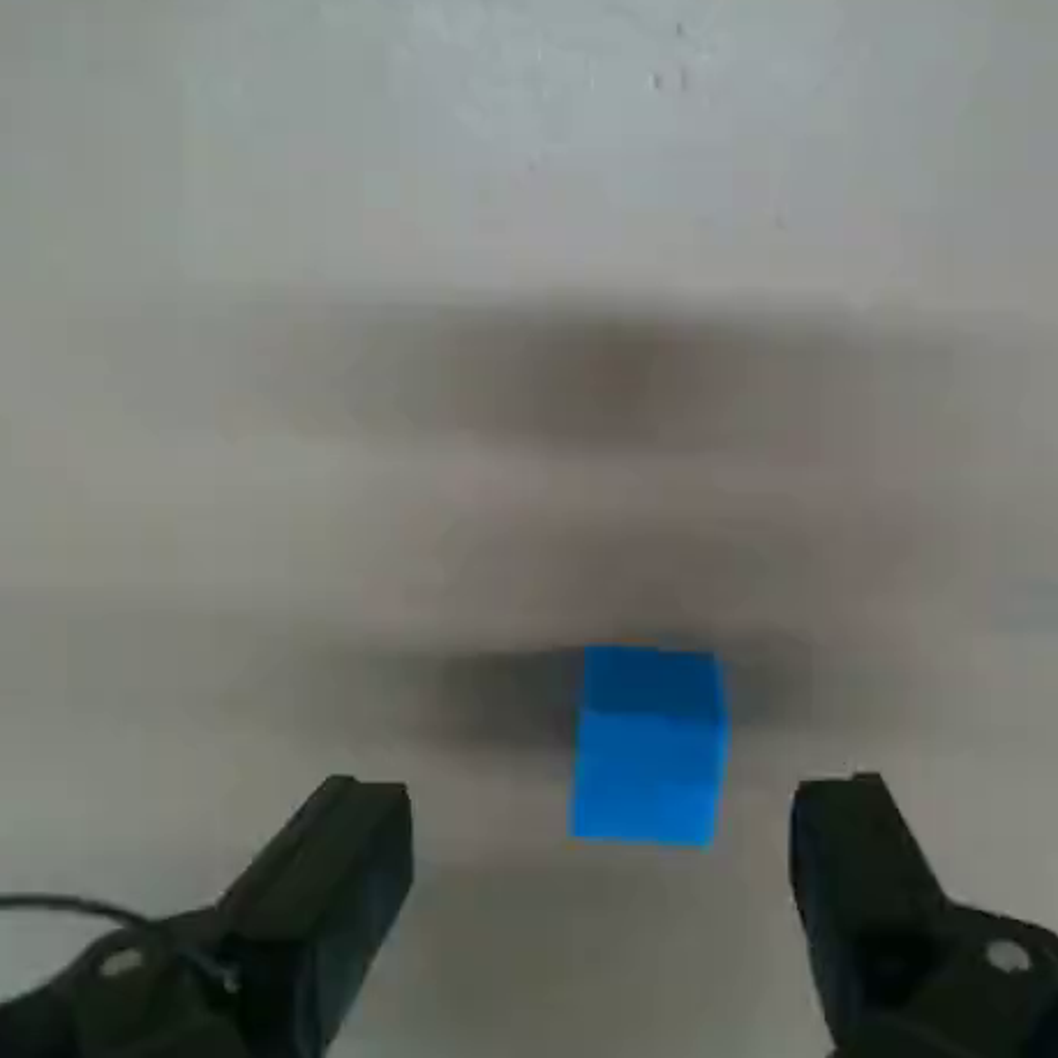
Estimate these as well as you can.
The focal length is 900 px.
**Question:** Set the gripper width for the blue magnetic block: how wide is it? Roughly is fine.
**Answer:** 4 cm.

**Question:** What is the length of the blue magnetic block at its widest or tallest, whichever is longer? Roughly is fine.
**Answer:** 5 cm.

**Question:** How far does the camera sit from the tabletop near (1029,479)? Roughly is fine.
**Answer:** 23 cm.

